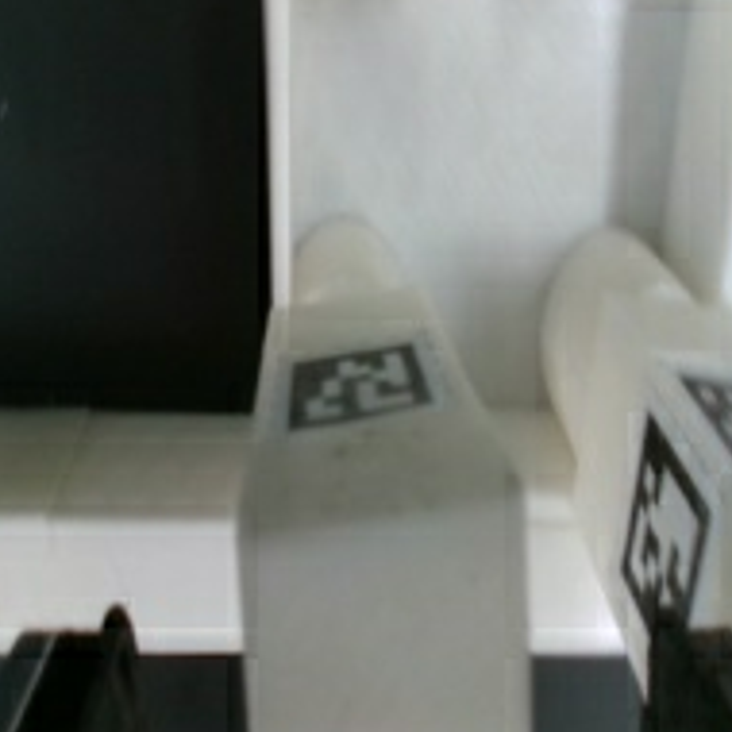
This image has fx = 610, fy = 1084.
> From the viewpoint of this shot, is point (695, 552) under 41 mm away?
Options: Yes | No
No
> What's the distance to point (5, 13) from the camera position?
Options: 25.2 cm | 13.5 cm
13.5 cm
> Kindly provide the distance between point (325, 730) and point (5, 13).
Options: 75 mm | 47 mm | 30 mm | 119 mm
119 mm
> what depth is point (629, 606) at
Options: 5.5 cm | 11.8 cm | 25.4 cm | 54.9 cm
11.8 cm
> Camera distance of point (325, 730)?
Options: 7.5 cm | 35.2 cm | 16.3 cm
7.5 cm
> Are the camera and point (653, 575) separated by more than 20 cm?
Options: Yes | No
No
